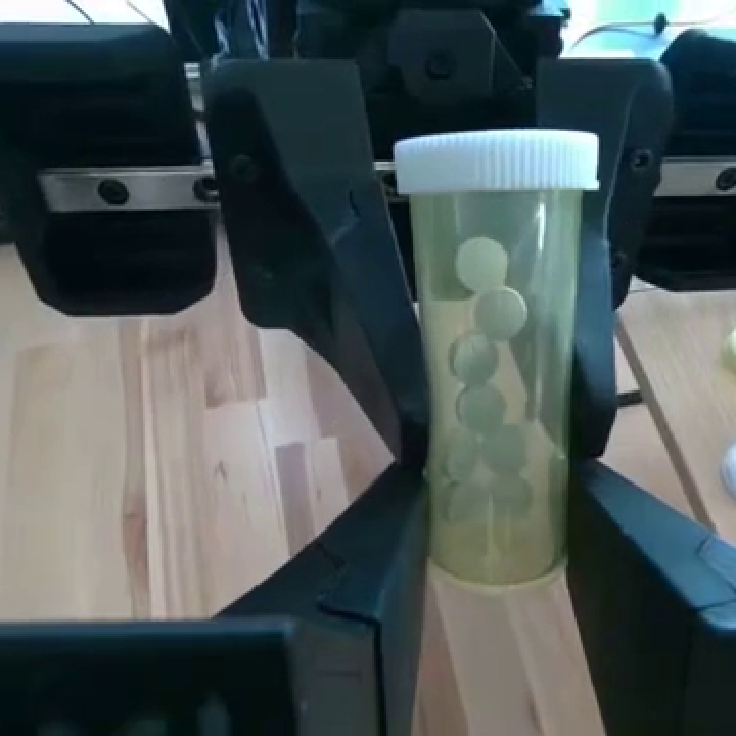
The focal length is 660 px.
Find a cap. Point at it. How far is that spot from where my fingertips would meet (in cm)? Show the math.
Where the fingertips would meet: at (498, 480), depth ~ 10.9 cm
Cap: at (532, 160), depth ~ 8.6 cm
Ahead = object depth - fingertip depth = 8.6 - 10.9 = -2.3 cm
Right of the fingertips ~ 0.2 cm
Down from the fingertips ~ -4.5 cm
Distance = sqrt(ahead**2 + right**2 + down**2) = sqrt((-2.3)**2 + 0.2**2 + (-4.5)**2) = 5.1 cm
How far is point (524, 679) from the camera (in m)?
0.406
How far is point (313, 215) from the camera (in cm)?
12.0
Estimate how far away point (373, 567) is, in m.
0.068
